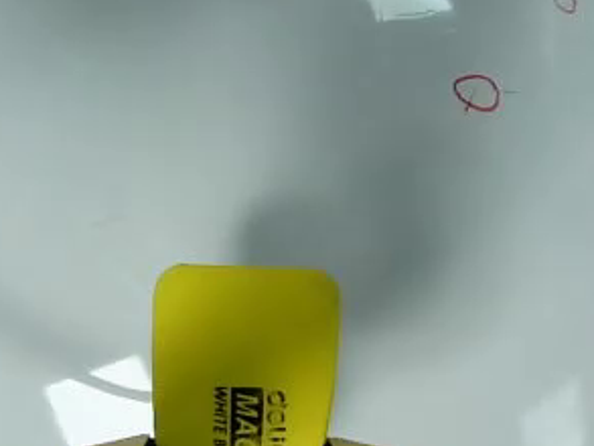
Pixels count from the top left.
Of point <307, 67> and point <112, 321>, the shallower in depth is point <112, 321>.
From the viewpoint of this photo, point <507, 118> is 22.9 centimeters away.
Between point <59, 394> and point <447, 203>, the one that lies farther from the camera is point <447, 203>.
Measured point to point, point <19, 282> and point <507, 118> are 28.3 centimeters apart.
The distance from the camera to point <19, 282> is 17.7 centimeters.
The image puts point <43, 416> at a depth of 17.1 centimeters.
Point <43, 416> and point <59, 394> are 1.7 centimeters apart.
